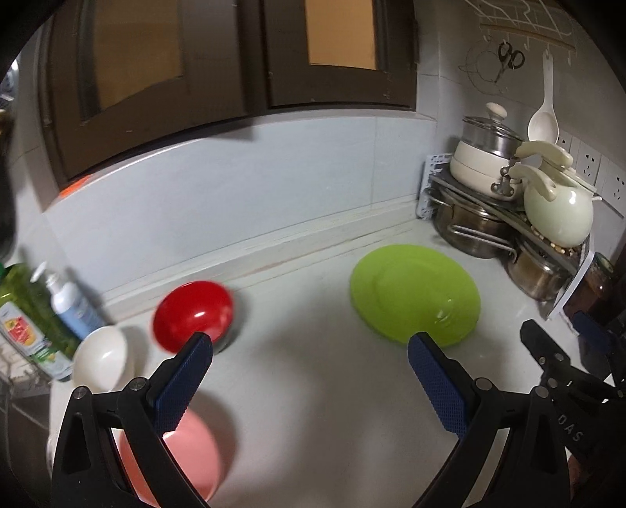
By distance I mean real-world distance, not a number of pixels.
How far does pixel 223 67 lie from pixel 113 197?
22.4 centimetres

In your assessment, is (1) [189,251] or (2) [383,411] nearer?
(2) [383,411]

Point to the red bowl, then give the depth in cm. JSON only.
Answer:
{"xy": [192, 314], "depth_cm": 31.4}

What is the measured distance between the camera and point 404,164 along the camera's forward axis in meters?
0.438

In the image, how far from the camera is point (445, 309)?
326 millimetres

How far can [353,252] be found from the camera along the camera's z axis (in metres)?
0.444

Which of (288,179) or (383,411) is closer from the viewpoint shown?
(383,411)

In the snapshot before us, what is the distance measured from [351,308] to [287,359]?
12.0cm

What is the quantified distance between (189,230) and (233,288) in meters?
0.121

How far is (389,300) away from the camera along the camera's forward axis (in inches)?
13.72

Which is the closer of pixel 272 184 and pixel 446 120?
pixel 272 184

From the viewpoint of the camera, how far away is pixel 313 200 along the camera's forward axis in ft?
1.314

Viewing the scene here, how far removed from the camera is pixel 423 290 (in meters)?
0.359

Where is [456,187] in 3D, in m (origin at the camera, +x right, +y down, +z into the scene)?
(0.283, -0.152, 0.385)

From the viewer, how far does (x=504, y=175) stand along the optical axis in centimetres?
29.7

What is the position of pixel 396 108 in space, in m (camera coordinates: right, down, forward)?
(0.185, -0.339, 0.412)

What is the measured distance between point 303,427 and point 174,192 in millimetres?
339

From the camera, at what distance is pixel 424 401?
0.748 feet
